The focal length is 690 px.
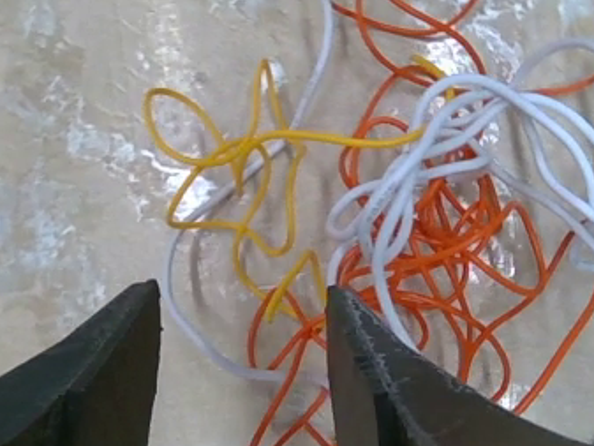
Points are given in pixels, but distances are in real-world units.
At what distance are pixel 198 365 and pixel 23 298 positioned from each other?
2.41 inches

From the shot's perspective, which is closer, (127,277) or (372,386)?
(372,386)

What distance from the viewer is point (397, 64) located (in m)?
0.22

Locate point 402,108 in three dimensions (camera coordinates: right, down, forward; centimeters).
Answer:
(3.4, -3.7, 22.0)

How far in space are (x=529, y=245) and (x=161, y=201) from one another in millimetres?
117

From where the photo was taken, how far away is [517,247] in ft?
0.70

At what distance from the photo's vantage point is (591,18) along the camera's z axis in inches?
8.63

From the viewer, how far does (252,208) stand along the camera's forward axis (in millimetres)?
220

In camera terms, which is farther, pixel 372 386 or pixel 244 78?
pixel 244 78

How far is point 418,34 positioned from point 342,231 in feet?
0.23

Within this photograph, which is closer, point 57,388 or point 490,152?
point 57,388

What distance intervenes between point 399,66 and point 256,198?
63 millimetres

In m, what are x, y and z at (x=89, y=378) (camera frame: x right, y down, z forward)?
(-0.029, 0.022, 0.097)

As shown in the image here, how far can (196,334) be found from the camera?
217 millimetres

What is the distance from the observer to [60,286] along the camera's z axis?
0.22 m

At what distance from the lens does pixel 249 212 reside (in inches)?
8.66

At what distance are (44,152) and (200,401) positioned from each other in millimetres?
96

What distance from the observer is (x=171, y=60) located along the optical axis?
0.738 ft

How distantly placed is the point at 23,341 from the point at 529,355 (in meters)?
0.16

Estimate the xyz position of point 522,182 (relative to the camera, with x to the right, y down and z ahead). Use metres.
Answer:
(0.070, -0.013, 0.214)

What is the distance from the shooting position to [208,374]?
0.22 metres
